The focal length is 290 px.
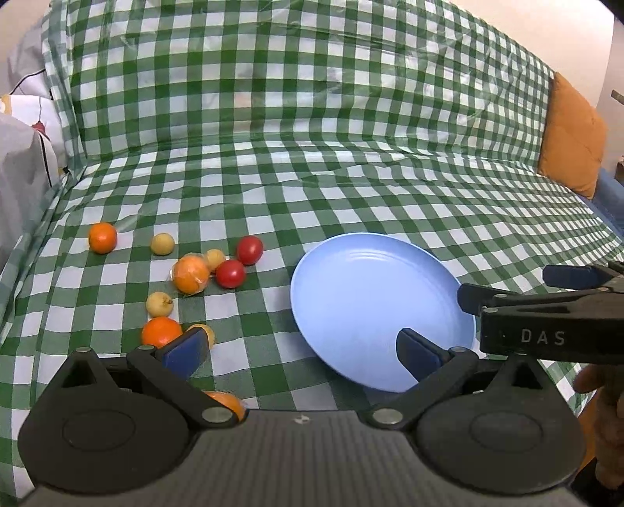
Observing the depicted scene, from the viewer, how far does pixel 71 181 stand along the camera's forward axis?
381 millimetres

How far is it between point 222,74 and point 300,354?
49.7 centimetres

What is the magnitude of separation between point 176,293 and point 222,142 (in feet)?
1.177

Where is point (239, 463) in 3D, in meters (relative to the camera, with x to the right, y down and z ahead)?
(-0.012, 0.038, 0.044)

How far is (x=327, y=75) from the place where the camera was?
506 mm

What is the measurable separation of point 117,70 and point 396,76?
576 mm

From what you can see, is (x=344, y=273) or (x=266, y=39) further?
(x=266, y=39)

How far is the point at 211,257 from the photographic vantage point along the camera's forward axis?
30.4 centimetres

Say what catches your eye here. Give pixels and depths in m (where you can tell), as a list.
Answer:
- blue plate (374, 296): 0.311 m
- yellow fruit (208, 331)

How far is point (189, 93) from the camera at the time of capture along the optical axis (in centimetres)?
44.8

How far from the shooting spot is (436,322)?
291 mm

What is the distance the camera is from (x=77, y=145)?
0.371 m

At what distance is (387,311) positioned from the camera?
0.982 ft

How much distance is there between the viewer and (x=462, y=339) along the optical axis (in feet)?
0.864

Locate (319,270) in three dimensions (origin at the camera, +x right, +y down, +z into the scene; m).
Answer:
(0.017, 0.011, 0.319)

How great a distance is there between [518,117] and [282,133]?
0.785 meters

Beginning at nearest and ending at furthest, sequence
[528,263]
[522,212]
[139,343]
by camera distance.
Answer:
[139,343] → [528,263] → [522,212]

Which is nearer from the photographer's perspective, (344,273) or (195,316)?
(195,316)
